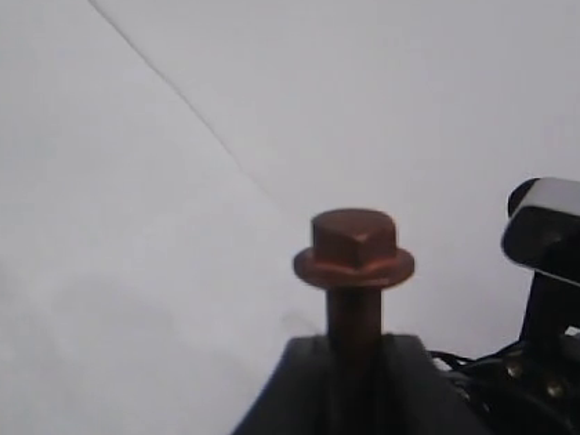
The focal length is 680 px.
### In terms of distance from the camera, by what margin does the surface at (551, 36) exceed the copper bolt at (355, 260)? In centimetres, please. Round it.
The gap is 44 cm.

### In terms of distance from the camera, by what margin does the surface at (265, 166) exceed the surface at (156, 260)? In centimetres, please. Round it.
The gap is 15 cm.

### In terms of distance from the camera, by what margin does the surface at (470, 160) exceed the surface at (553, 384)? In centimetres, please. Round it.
The gap is 42 cm.

